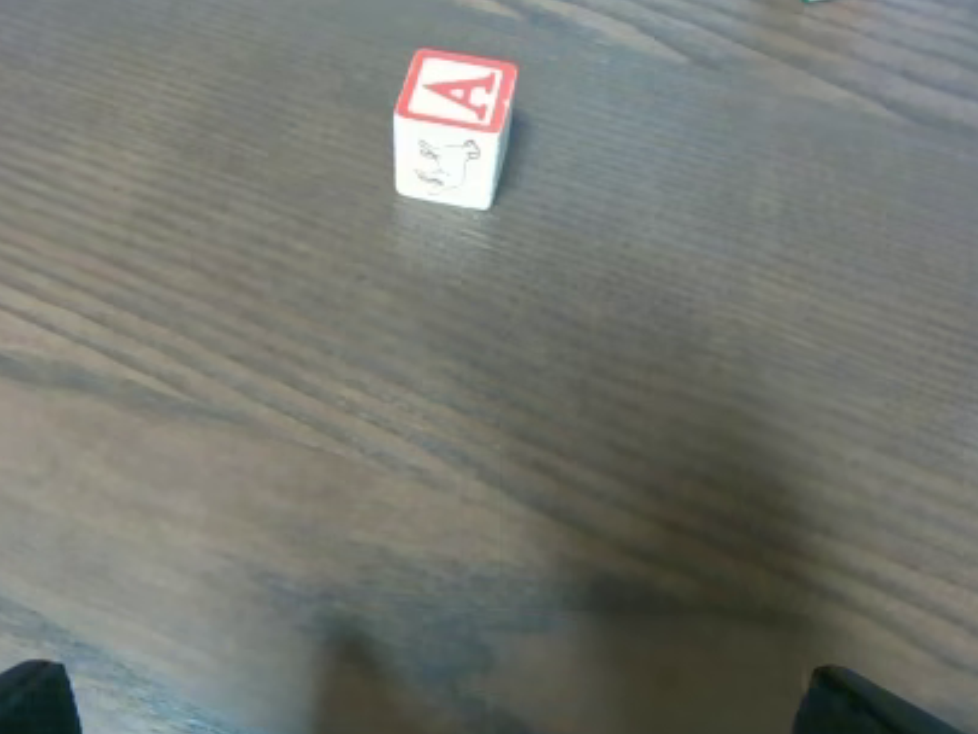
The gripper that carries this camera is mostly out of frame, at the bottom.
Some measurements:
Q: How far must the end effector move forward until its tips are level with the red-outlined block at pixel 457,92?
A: Estimated 16.9cm.
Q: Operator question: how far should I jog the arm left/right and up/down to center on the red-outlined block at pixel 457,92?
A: It needs 0.8cm to the right and 6.0cm up.
